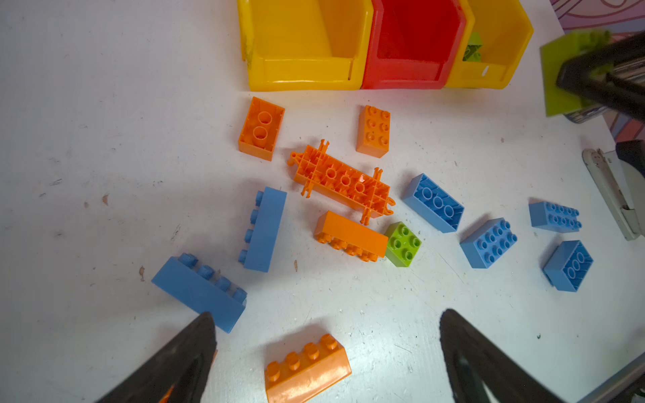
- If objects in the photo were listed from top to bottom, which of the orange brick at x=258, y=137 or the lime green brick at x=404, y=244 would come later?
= the lime green brick
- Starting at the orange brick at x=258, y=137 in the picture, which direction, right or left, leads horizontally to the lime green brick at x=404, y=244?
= right
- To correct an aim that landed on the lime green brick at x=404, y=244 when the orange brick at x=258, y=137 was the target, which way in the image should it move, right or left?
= left
